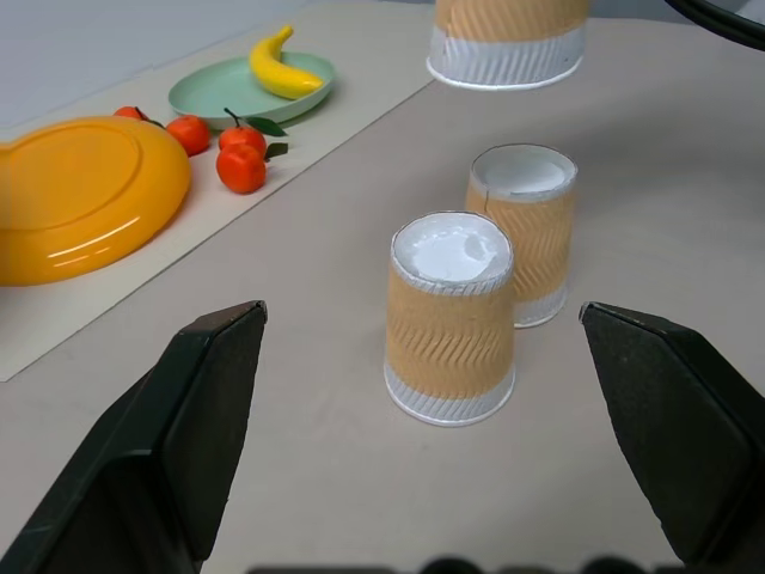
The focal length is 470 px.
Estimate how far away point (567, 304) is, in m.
0.282
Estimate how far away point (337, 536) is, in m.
0.202
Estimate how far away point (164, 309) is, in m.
0.315
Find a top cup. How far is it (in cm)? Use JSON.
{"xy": [490, 44], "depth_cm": 17.7}
